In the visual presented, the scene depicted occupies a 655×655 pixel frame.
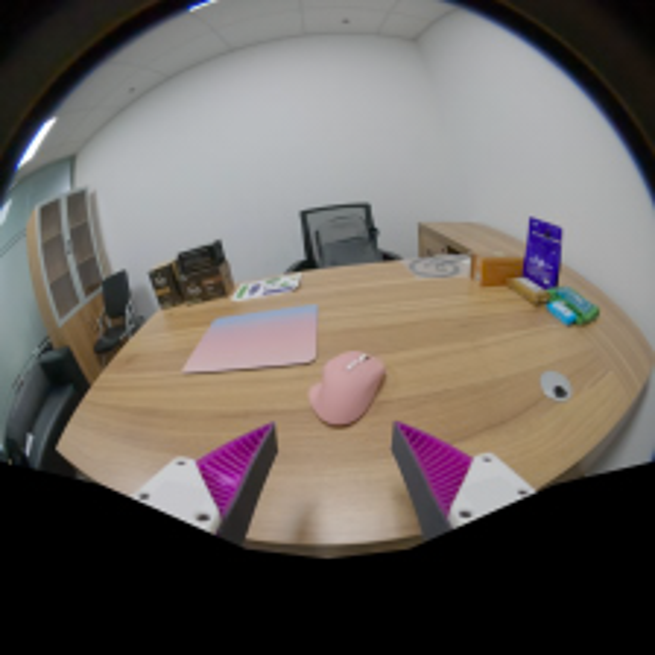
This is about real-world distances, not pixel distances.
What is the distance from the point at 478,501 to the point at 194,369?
470 millimetres

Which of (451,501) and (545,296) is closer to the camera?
(451,501)

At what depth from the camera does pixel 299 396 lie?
1.139ft

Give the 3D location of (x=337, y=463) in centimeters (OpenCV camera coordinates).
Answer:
(1.1, 14.8, 24.9)

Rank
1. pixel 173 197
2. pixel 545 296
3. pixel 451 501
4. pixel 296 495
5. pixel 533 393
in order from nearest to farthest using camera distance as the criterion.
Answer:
pixel 451 501 → pixel 296 495 → pixel 533 393 → pixel 545 296 → pixel 173 197

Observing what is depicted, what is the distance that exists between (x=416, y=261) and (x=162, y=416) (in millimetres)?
784

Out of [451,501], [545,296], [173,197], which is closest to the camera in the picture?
[451,501]

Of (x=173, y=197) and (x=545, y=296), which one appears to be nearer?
(x=545, y=296)

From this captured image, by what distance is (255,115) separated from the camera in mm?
1321

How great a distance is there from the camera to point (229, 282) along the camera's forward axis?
2.491ft

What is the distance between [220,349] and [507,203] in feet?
5.021

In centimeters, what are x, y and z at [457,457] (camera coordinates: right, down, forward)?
(6.2, 6.3, 9.9)

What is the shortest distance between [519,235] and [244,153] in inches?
74.02

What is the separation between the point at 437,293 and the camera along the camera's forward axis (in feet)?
1.835

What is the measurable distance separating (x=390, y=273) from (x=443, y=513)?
0.692 meters

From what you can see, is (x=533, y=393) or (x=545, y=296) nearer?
(x=533, y=393)

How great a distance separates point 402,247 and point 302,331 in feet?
5.418

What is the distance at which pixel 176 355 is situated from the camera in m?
0.485

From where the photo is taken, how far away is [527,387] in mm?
275

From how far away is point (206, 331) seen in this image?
55.4 centimetres

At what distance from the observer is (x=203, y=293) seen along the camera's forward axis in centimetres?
72.1

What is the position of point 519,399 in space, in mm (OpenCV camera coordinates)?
(261, 99, 264)

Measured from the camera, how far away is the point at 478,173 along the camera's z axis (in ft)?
4.021
